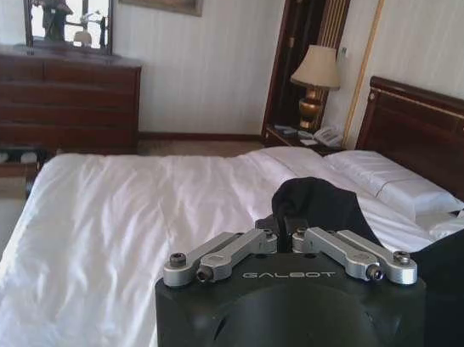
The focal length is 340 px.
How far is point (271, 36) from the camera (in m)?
3.896
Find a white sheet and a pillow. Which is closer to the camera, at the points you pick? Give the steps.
White sheet: pixel (103, 220), depth ~ 123.0 cm
Pillow: pixel (401, 189), depth ~ 186.3 cm
Compare the depths: 123.0 < 186.3
Answer: white sheet
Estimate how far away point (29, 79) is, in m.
2.676
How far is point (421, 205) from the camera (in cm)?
177.6
